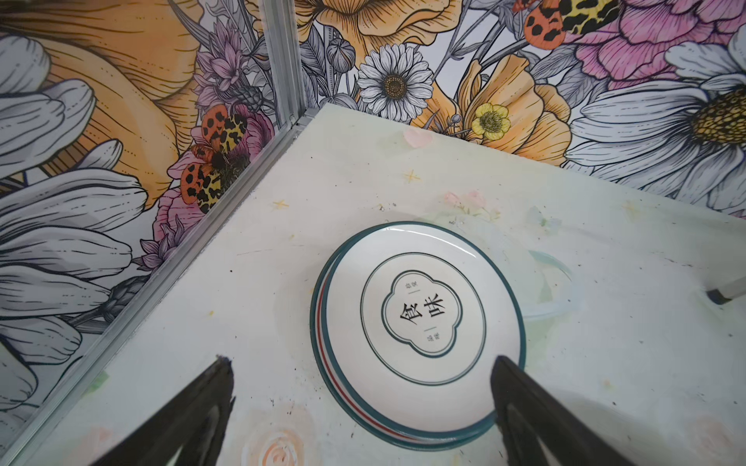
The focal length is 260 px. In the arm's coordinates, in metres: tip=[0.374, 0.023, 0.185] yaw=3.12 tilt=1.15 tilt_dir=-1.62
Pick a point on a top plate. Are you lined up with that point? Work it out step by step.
Top plate: pixel (420, 313)
Going straight down, the gripper lands at: (352, 416)
Offset right in the picture ≈ 0.063 m
Offset up in the picture ≈ 0.074 m
Picture right, in the arm's axes = (cos(yaw), sin(yaw)) = (cos(3.12), sin(3.12)) = (-1.000, 0.022)
Picture up, in the arm's axes = (-sin(yaw), cos(yaw)) = (-0.022, -1.000)
Move = offset right × picture right + offset up × picture up = 0.063 × (-1.000, 0.022) + 0.074 × (-0.022, -1.000) = (-0.065, -0.073) m
Target = tip + move = (0.374, 0.023) + (-0.065, -0.073) = (0.309, -0.050) m
Length of the move = √((-0.065)² + (-0.073)²) = 0.098 m
Lined up (within 0.02 m)? 0.098 ≥ 0.02, so no
